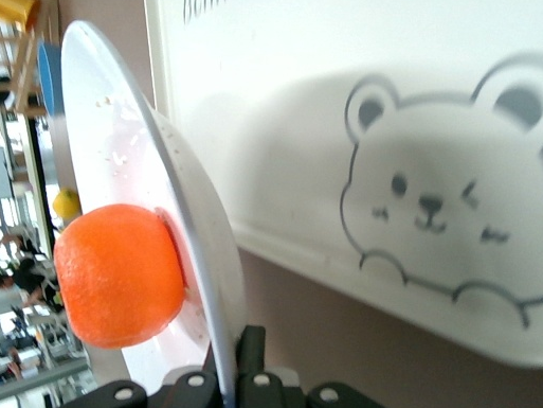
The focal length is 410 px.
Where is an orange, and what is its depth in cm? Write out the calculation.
Location: (115, 259)
Edges: (102, 207), (136, 342)
Apparent span = sqrt((136 - 102)**2 + (342 - 207)**2) = 139 px
Actual span ~ 6.5 cm
Depth = focal length * actual span / apparent span = 410 * 6.5 / 139 = 19.2 cm
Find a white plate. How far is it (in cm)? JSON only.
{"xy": [132, 158], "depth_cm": 22.7}
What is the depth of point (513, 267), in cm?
15.8
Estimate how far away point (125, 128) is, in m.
0.217
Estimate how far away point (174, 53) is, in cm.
38.5
